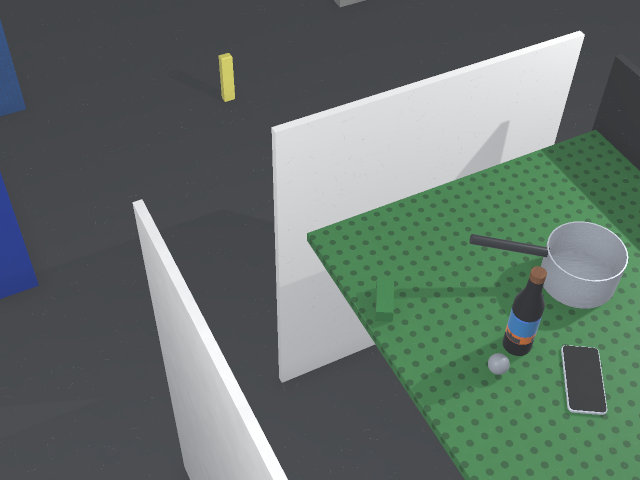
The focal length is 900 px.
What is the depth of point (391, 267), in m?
2.000
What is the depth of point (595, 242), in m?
1.999
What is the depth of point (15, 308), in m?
2.925
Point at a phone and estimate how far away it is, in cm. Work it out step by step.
Position in the image: (583, 380)
Edge pixels: (565, 382), (602, 378)
Size in the image = √((602 - 565)² + (382 - 378)²) = 37 px
Real size ≈ 7.6 cm
Distance = focal length · real size / size in the image = 900 · 7.6 / 37 = 184.9 cm
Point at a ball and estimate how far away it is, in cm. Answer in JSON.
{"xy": [498, 363], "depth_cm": 178.6}
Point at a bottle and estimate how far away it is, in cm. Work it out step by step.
Position in the image: (525, 315)
Edge pixels: (512, 306), (541, 314)
Size in the image = √((541 - 512)² + (314 - 306)²) = 30 px
Real size ≈ 5.7 cm
Distance = focal length · real size / size in the image = 900 · 5.7 / 30 = 171.0 cm
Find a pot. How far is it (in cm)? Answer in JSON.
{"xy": [578, 258], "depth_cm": 202.1}
